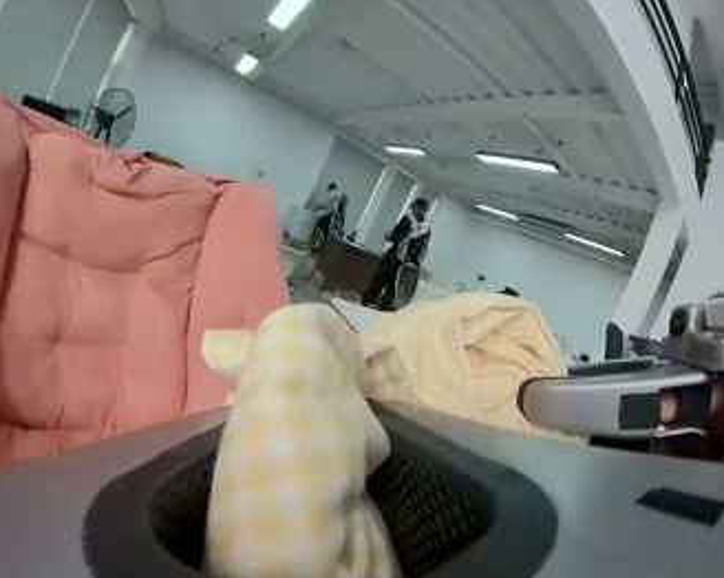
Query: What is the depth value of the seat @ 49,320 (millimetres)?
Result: The camera is 425 mm from the seat @ 49,320.
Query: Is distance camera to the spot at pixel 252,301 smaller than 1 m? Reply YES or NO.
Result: YES
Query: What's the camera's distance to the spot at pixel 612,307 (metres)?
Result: I'd estimate 4.773 m.
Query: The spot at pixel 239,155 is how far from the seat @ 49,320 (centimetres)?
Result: Best guess: 447.7 cm.
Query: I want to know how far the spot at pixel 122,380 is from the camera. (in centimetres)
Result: The depth is 50.7 cm.
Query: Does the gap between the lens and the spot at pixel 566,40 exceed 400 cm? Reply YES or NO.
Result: NO
